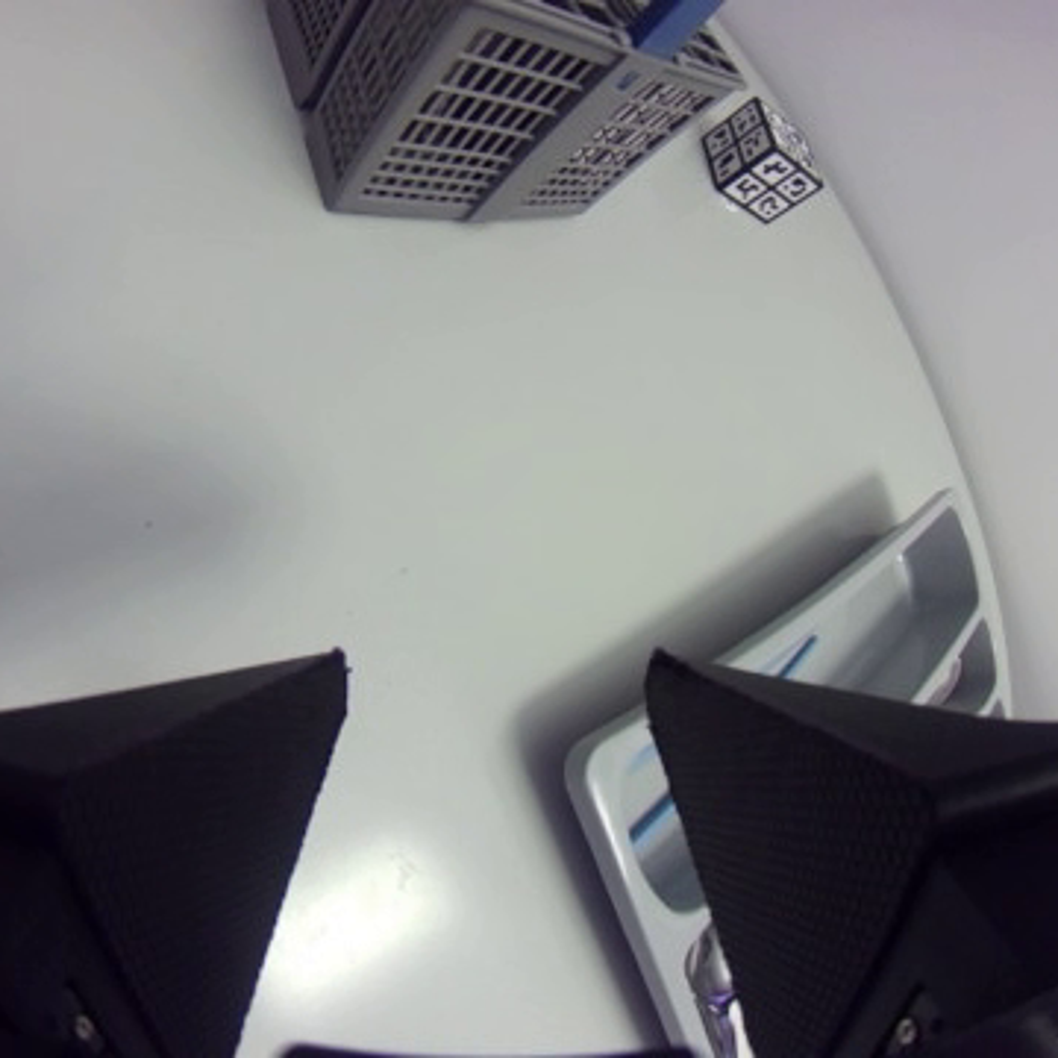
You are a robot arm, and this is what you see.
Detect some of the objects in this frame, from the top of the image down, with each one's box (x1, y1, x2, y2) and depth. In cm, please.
- gray plastic cutlery basket: [270, 0, 744, 220]; 20.2 cm
- black and white cube: [702, 97, 823, 223]; 39.6 cm
- metal spoon: [685, 926, 738, 1058]; 22.6 cm

